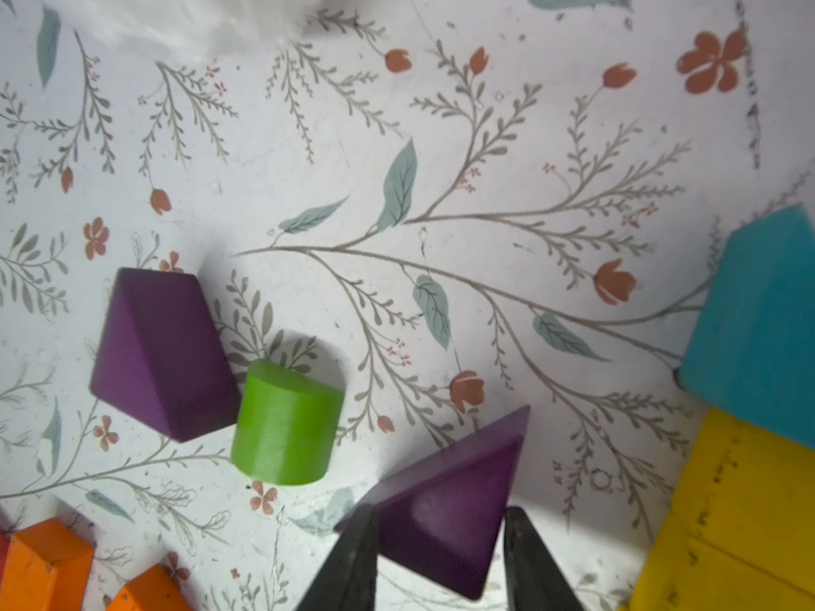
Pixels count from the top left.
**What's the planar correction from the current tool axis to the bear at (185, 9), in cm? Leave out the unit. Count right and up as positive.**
-6.1, 10.8

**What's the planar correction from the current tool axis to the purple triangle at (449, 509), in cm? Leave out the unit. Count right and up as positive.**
0.2, 0.2

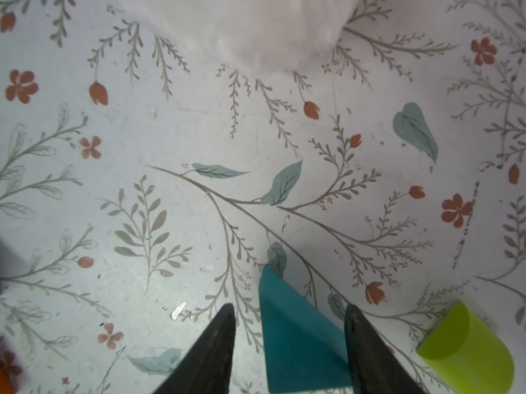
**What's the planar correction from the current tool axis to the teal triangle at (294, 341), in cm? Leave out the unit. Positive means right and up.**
0.1, -0.4

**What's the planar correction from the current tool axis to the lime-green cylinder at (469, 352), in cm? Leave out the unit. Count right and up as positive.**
8.4, -2.1

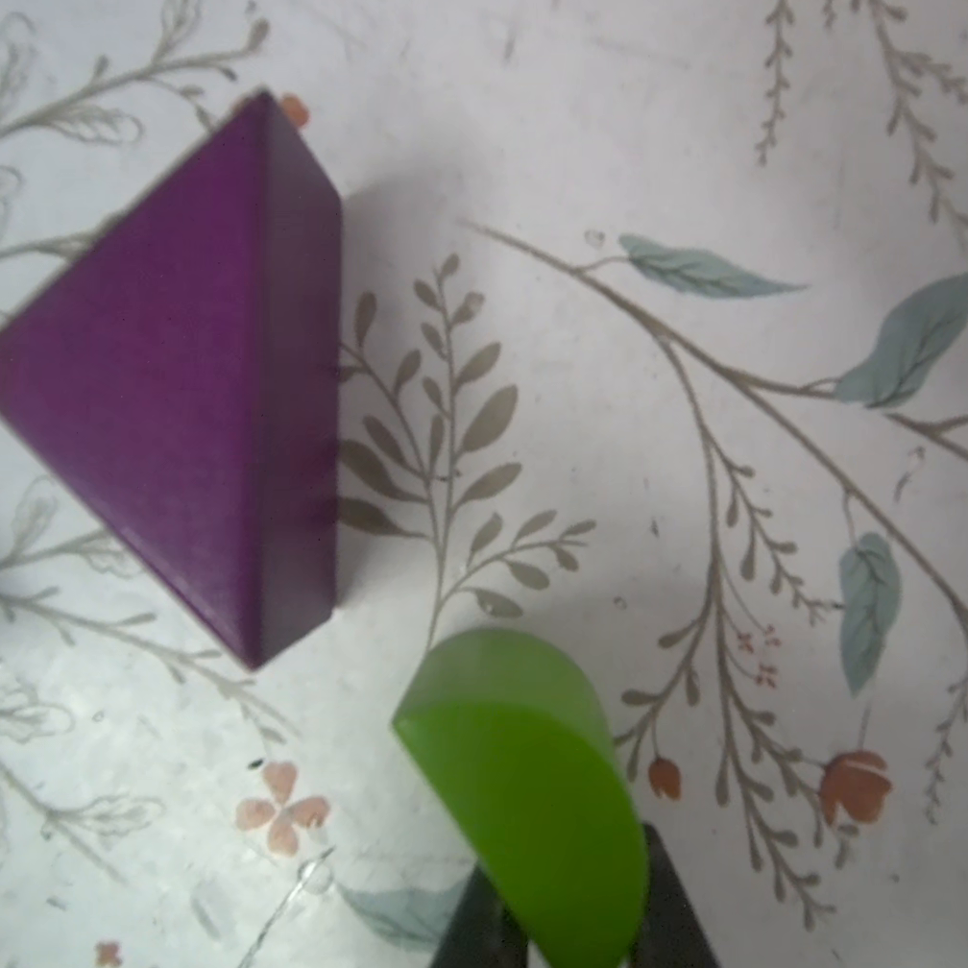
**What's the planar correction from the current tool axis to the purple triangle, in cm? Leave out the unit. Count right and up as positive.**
-4.0, 6.8

